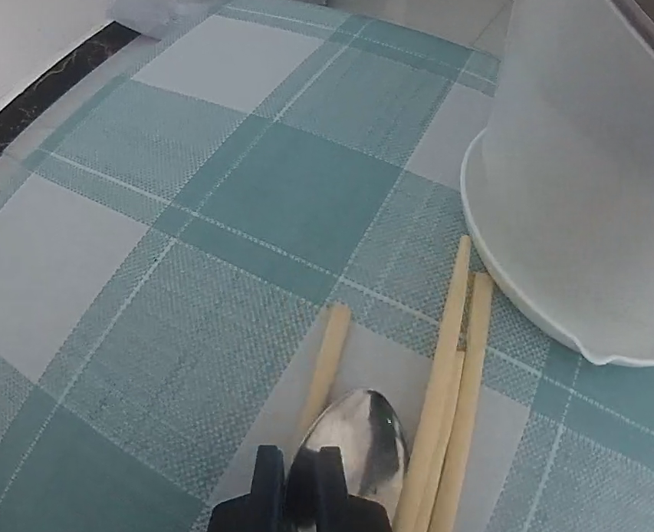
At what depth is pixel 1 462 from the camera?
118 mm

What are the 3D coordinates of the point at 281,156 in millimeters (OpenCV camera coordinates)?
(-18, -45, 188)

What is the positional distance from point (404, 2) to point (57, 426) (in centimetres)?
125.0

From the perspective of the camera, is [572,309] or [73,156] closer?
[572,309]

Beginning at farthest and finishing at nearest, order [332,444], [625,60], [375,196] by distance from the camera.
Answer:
[375,196], [332,444], [625,60]

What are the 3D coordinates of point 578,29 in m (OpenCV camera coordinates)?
(0.051, -0.050, 0.078)

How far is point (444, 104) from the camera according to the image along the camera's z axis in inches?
8.31

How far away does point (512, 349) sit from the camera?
0.144 meters

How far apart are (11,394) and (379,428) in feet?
0.400

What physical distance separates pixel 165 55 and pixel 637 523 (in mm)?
294

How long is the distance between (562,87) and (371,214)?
3.59 inches

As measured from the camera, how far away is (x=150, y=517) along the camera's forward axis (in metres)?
0.113

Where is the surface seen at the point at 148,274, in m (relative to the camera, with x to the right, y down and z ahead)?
(-0.062, 0.002, 0.157)

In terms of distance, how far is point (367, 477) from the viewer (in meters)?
0.110

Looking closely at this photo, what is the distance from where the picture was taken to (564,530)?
4.41 inches

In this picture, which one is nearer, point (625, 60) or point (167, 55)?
point (625, 60)

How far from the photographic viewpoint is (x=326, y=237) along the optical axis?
0.166 meters

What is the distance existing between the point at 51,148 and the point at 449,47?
0.698 ft

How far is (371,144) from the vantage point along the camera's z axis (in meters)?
0.193

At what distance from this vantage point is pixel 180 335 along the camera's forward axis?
0.476ft

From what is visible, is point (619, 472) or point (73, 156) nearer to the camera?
point (619, 472)

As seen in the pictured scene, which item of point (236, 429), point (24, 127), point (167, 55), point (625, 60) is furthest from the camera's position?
point (24, 127)

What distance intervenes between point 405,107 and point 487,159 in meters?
0.072
